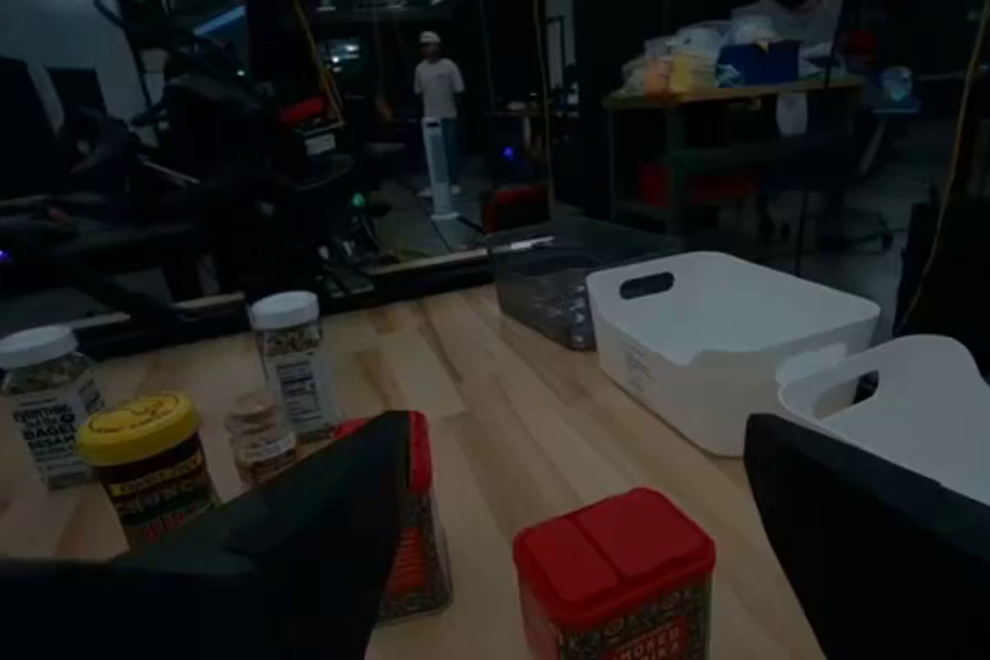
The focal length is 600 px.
[request] Looking from the camera, where would a wedge on the red-capped spice jar at (x=418, y=594) stop it from drifting sideways into the red square-capped spice jar at (x=613, y=561), right or left?
[reply] Right
[request] Horizontally speaking, is the red-capped spice jar at (x=418, y=594) between the red square-capped spice jar at (x=613, y=561) and the right edge of the image?
[reply] No
